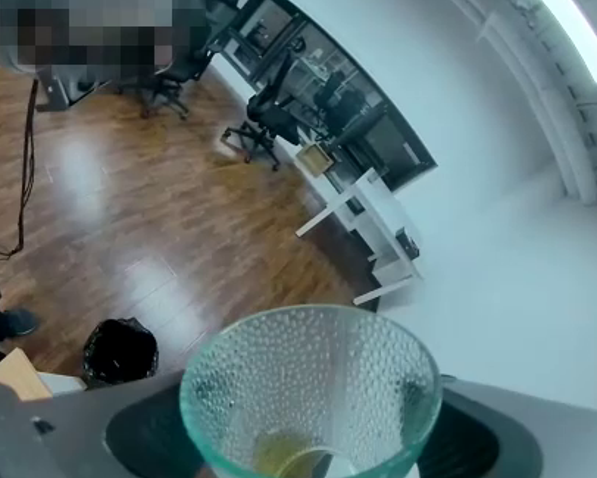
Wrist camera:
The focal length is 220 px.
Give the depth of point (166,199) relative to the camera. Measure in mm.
1138mm.
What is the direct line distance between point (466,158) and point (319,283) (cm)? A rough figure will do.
173cm.
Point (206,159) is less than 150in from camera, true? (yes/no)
Yes.
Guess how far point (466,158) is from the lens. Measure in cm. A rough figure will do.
166cm.
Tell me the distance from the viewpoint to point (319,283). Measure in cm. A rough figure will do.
164cm.
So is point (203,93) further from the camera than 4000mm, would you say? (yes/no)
No.
